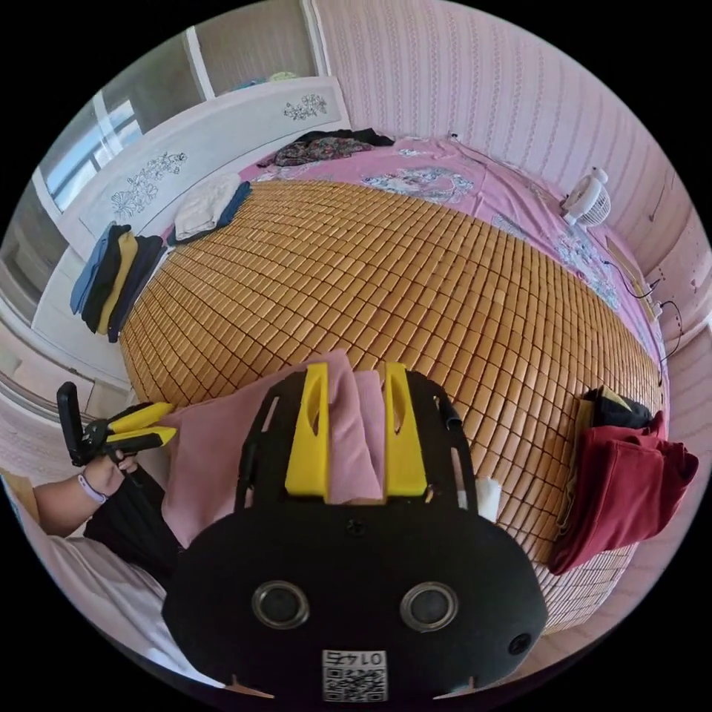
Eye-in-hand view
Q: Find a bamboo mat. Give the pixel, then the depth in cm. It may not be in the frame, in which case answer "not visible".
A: (385, 275), 39.4 centimetres
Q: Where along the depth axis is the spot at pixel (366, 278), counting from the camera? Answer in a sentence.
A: The camera is separated from the spot at pixel (366, 278) by 39.5 centimetres.
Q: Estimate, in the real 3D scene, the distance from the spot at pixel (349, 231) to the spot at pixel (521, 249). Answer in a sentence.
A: Going straight from the spot at pixel (349, 231) to the spot at pixel (521, 249) covers 46.5 centimetres.
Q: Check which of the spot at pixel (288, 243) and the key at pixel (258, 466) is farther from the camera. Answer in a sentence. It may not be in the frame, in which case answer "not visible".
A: not visible
